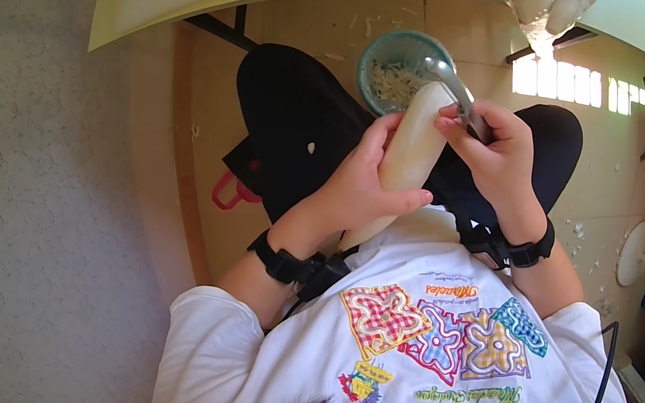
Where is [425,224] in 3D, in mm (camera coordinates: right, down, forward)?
(125, 30, 337)

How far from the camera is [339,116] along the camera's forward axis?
1.530ft

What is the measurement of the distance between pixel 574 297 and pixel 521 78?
0.933 meters

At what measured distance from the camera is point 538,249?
0.243 metres

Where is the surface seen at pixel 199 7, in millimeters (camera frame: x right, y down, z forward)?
(-157, -232, 270)

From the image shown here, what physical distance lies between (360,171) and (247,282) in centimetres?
17.9

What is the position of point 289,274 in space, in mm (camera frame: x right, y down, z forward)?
(-37, 82, 317)

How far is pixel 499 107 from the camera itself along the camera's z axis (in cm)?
20.9

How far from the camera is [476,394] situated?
0.539 ft

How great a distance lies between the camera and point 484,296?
9.36 inches

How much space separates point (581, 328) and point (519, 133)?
0.785 ft

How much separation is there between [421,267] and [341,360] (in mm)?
143

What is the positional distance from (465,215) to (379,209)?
18.4 cm

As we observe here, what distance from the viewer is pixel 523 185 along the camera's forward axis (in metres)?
0.219

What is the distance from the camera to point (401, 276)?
280 millimetres

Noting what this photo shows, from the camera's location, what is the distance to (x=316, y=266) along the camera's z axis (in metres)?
0.325

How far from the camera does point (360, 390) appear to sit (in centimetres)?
17.5

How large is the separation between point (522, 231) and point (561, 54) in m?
1.088
